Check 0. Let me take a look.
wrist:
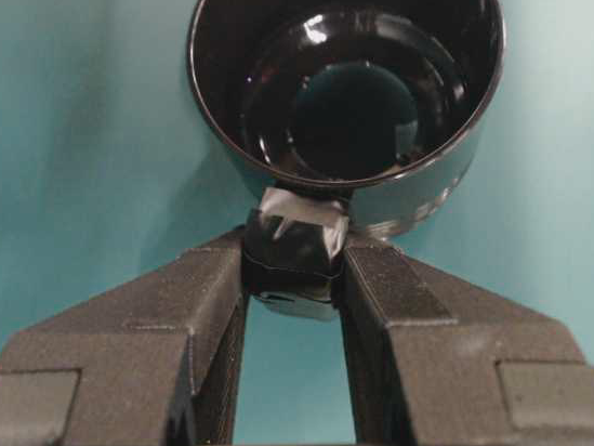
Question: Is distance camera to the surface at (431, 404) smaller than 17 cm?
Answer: yes

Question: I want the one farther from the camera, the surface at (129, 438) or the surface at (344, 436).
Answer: surface at (344, 436)

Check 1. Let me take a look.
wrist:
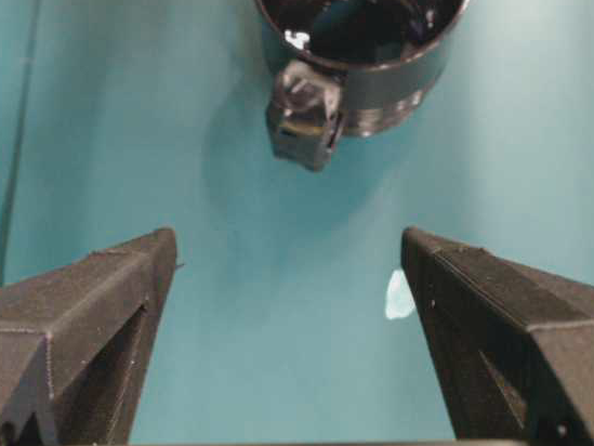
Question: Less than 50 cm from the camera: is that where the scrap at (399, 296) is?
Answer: yes

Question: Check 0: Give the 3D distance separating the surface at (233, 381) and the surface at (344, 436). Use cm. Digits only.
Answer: 6.8

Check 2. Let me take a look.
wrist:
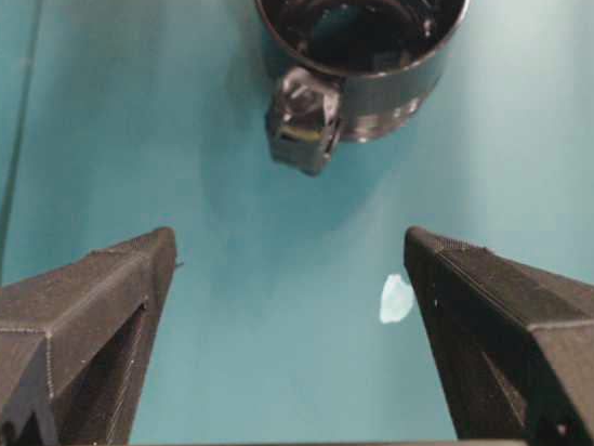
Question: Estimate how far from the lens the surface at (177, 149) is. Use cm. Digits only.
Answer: 28.1

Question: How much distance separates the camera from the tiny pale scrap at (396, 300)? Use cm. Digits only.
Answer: 26.1

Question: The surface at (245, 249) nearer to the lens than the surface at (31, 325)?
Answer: no

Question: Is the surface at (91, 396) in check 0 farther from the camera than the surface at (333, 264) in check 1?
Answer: no

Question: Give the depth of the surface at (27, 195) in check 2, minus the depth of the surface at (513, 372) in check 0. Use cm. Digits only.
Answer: 19.8

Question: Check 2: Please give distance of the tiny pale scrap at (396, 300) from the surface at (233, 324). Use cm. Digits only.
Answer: 6.2

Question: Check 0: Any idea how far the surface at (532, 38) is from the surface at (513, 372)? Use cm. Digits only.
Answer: 17.3

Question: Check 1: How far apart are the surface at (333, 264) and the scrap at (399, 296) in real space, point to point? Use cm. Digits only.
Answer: 2.7

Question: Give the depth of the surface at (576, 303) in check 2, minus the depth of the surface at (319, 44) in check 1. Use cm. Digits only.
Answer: -17.0

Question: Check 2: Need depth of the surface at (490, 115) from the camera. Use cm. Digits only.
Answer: 27.9

